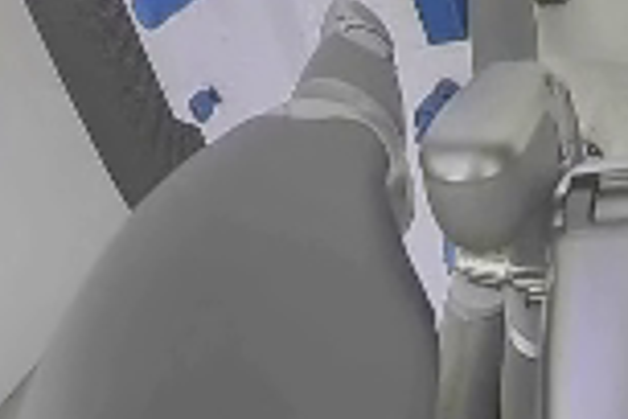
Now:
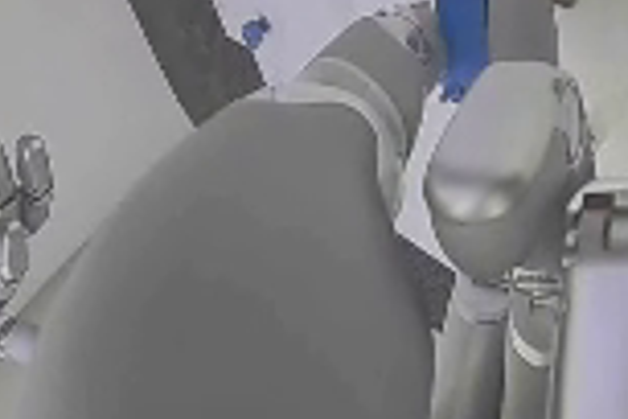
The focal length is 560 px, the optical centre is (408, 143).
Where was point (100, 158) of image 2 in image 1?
[51, 275]
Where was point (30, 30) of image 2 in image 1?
out of view
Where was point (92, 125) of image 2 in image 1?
[41, 241]
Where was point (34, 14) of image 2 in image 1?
out of view
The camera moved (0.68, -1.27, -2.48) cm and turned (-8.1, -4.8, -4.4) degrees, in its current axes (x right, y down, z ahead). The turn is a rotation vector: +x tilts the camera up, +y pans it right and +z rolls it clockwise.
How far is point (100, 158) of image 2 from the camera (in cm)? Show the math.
In image 1: (51, 275)
Lens distortion: too large to triangulate
Estimated depth ≈ 139.8 cm
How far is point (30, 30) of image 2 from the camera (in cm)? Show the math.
In image 1: out of view, so can't triangulate
Estimated depth ≈ 120.1 cm
